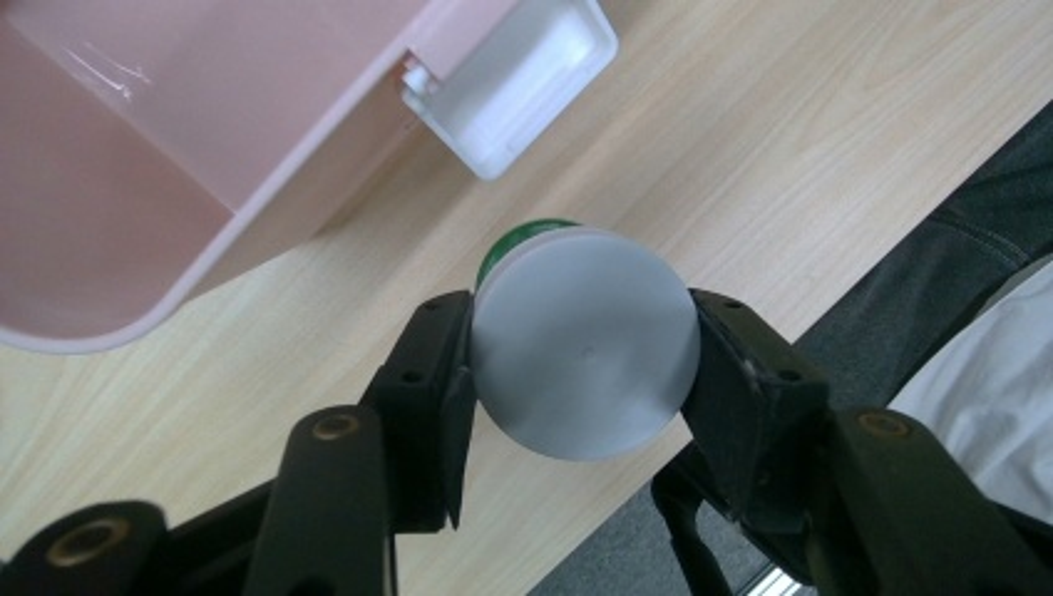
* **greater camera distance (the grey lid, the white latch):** white latch
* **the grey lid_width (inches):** 1.4
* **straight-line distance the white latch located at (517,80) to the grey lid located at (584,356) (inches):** 2.9
